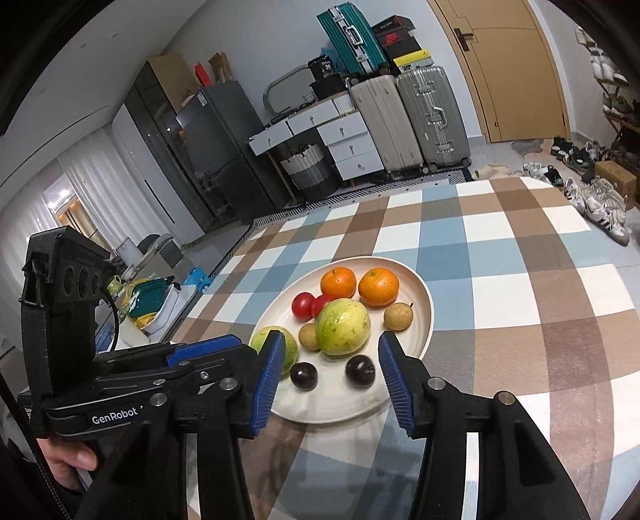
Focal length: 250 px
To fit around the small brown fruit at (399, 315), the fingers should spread 2.7 centimeters.
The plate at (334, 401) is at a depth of 19.4 centimeters.
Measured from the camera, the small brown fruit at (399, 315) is 20.9 centimeters away.
